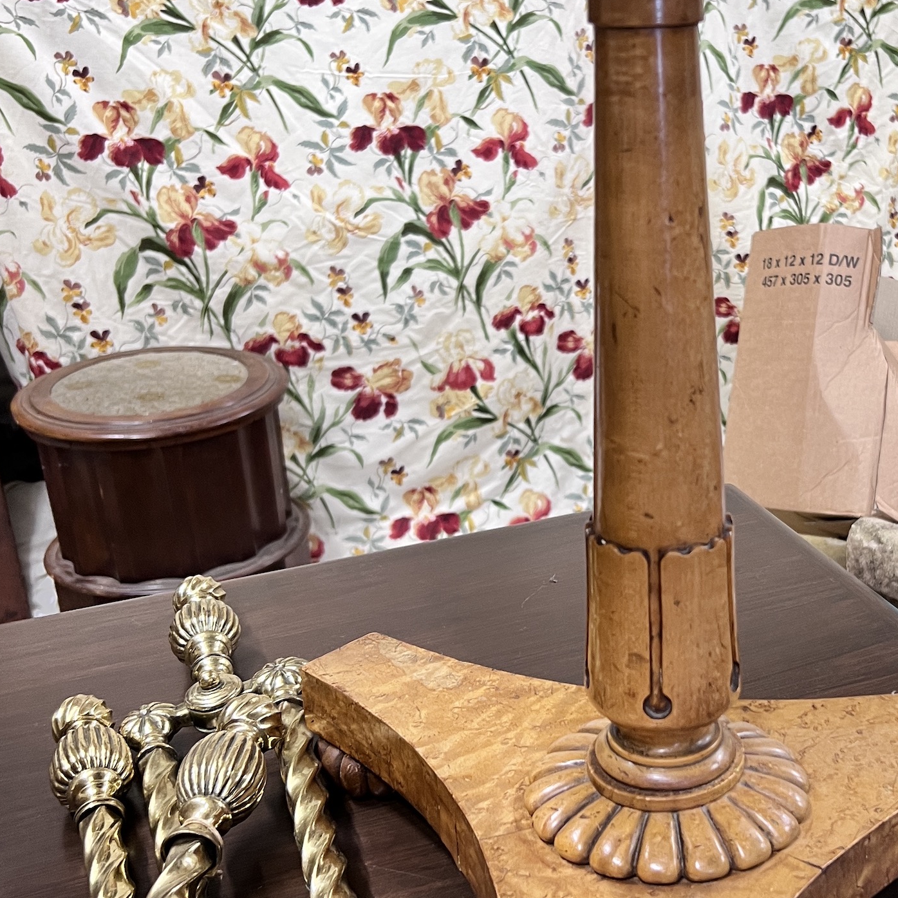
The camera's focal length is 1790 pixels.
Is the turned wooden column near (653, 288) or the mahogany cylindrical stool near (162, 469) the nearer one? turned wooden column
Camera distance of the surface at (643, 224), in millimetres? 867
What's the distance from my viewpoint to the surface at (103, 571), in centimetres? 226.4
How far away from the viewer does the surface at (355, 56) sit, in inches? 102.1
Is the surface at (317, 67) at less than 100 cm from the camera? No.
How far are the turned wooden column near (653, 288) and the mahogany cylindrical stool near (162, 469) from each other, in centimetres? 146.2
